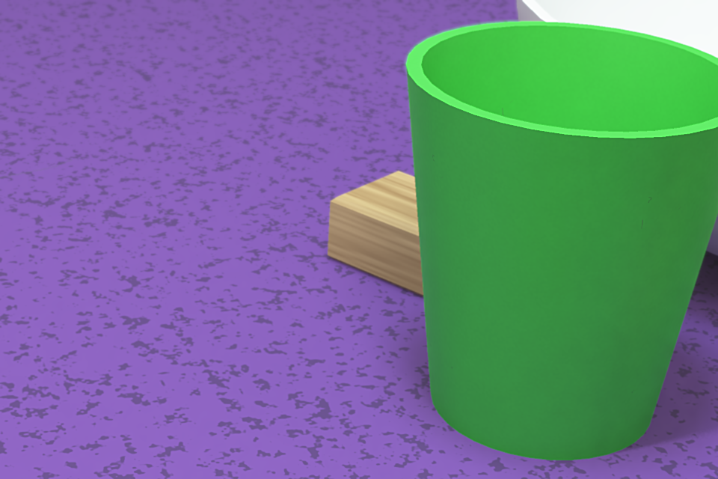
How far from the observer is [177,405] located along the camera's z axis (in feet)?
1.123

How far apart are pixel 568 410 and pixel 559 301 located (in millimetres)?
27

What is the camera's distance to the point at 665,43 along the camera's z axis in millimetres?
342

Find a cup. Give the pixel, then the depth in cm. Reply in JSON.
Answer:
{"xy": [559, 226], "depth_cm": 30.0}

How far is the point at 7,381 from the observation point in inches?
13.68

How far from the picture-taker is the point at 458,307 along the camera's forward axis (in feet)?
1.056

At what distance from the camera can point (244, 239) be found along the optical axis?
41.9 cm

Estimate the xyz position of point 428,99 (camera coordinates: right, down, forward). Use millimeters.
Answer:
(13, -27, 306)

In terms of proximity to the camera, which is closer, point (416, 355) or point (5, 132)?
point (416, 355)

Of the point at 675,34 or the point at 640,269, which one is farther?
the point at 675,34

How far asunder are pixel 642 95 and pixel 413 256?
74 millimetres

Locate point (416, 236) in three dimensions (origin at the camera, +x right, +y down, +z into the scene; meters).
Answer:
(0.014, -0.001, 0.388)

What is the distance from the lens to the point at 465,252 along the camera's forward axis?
31.4 centimetres

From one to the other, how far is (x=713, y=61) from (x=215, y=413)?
128 millimetres

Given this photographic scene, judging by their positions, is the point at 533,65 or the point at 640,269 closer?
the point at 640,269

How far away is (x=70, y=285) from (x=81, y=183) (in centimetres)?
6.3

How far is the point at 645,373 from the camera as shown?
32.6 cm

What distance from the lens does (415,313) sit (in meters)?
0.387
